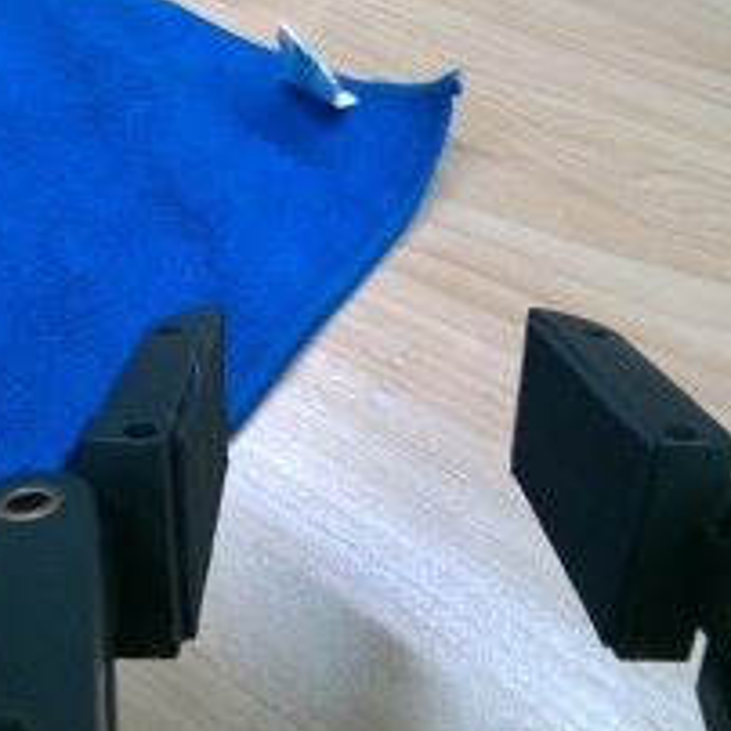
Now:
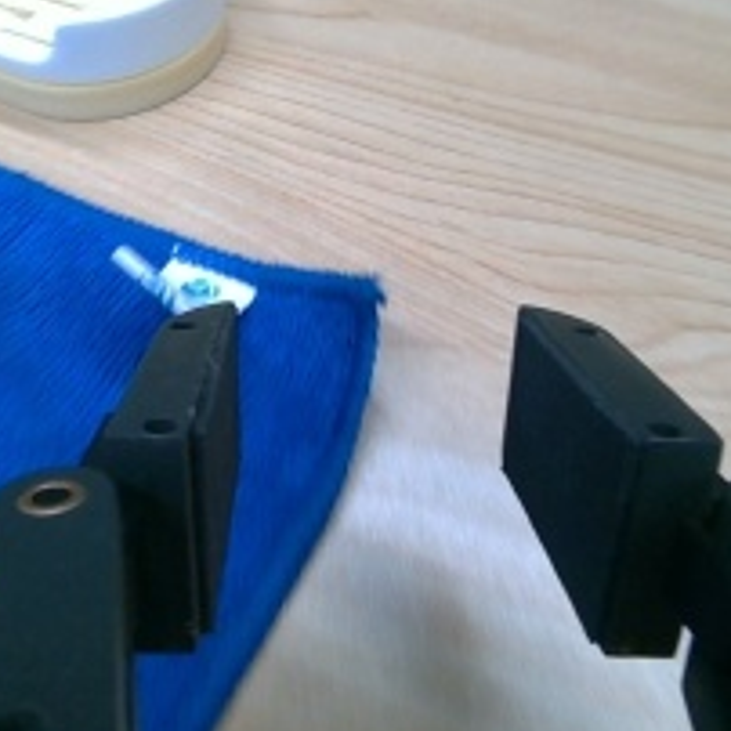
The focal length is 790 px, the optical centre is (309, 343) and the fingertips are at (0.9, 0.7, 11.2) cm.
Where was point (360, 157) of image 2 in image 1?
[431, 40]
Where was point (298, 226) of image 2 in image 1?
[384, 72]
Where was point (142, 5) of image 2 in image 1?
out of view
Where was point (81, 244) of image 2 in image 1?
[226, 54]
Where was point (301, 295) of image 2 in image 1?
[392, 100]
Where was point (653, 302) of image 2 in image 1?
[639, 155]
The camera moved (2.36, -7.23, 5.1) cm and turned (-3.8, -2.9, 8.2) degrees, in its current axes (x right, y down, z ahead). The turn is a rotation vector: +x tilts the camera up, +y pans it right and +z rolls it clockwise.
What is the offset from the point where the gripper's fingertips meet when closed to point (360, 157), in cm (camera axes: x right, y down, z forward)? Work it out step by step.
Same point in image 1: (431, 40)
Lens distortion: small
Corrected for the turn = (431, 40) rotated by (3.8, 2.9, -8.2) degrees = (426, -42)
Shift in y = -42 − 157 = -199 px
Pixels from centre = -42 − 343 = -385 px
Depth = (focal length × move down − pixels from centre × move ahead) ÷ shift = (790 × (-7.23) − (-385) × 5.1) ÷ (-199) = (-5711.7 − (-1963.5)) ÷ (-199) = -3748.2 ÷ (-199) = 18.8 cm
Right of the camera = (x − centre x) × depth ÷ focal length = (360 − 309) × 18.8 ÷ 790 = 1.2 cm
Down from the camera = (y − centre y) × depth ÷ focal length = (157 − 343) × 18.8 ÷ 790 = -4.4 cm
From the fingertips = (right, down, depth) − fingertips = (1.2, -4.4, 18.8) − (0.9, 0.7, 11.2) = (0.3, -5.1, 7.6) cm
Would the fingertips close on that exact spot? no
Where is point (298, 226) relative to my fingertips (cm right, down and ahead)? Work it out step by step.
Same point in image 1: (384, 72)
Lens distortion: small
Corrected for the turn = (384, 72) rotated by (3.8, 2.9, -8.2) degrees = (382, -1)
Shift in y = -1 − 226 = -227 px
Pixels from centre = -1 − 343 = -344 px
Depth = (focal length × move down − pixels from centre × move ahead) ÷ shift = (790 × (-7.23) − (-344) × 5.1) ÷ (-227) = (-5711.7 − (-1754.4)) ÷ (-227) = -3957.3 ÷ (-227) = 17.4 cm
Right of the camera = (x − centre x) × depth ÷ focal length = (298 − 309) × 17.4 ÷ 790 = -0.2 cm
Down from the camera = (y − centre y) × depth ÷ focal length = (226 − 343) × 17.4 ÷ 790 = -2.6 cm
From the fingertips = (right, down, depth) − fingertips = (-0.2, -2.6, 17.4) − (0.9, 0.7, 11.2) = (-1.1, -3.3, 6.2) cm
Would the fingertips close on that exact spot? no
